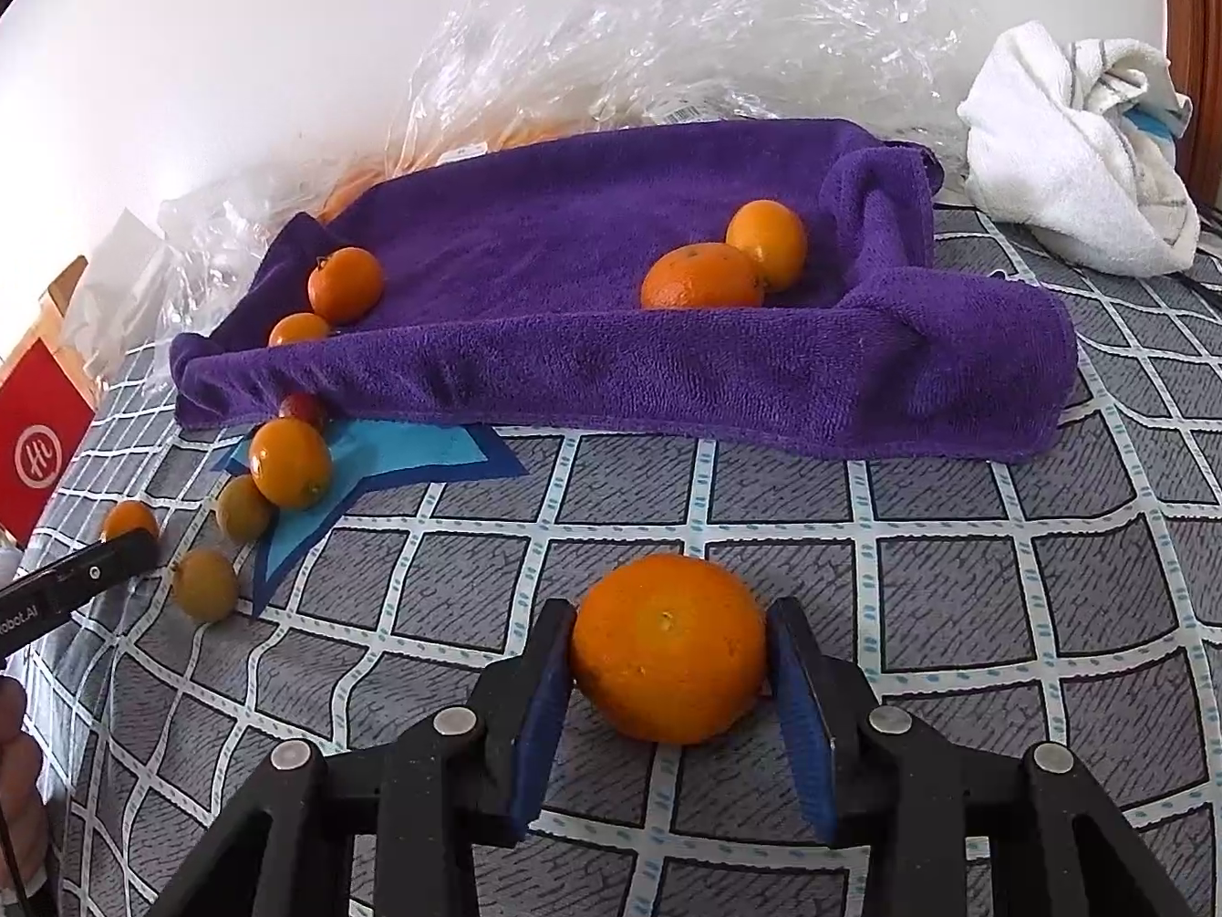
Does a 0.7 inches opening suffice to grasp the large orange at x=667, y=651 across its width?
No
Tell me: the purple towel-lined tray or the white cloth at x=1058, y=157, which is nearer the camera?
The white cloth
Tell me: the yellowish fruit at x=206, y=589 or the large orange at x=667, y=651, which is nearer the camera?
The large orange
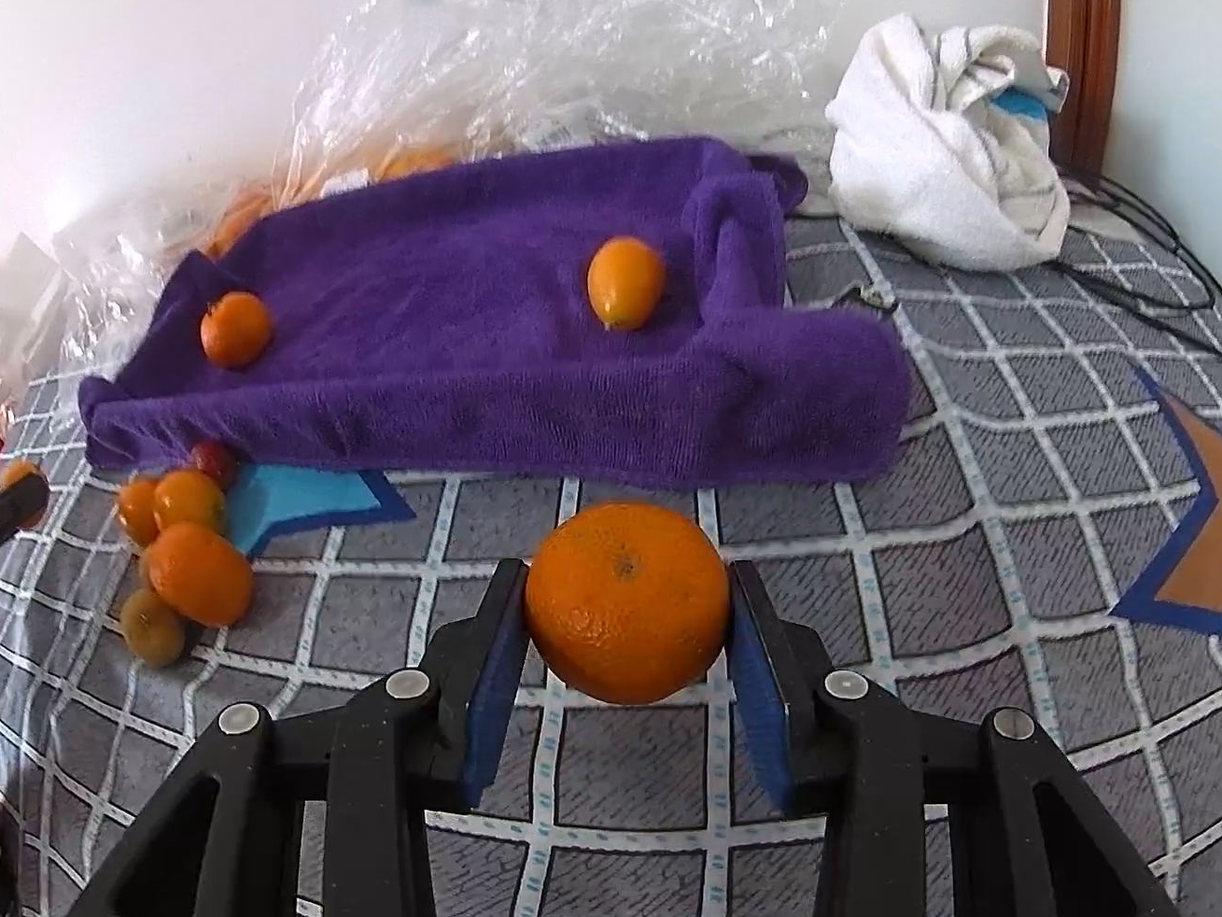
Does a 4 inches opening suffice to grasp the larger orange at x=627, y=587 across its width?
Yes
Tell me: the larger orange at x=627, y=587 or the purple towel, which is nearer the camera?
The larger orange
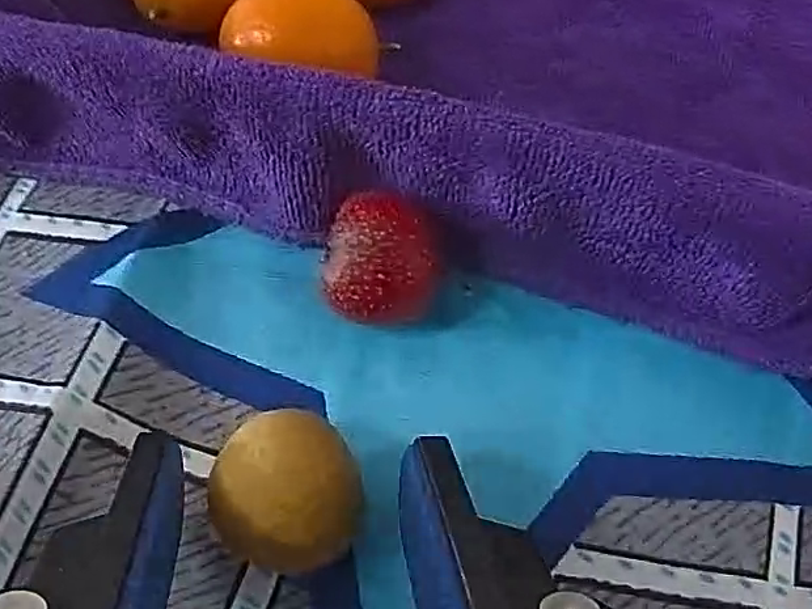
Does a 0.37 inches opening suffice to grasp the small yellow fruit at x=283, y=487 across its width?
No
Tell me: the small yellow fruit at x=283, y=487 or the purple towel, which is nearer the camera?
The small yellow fruit
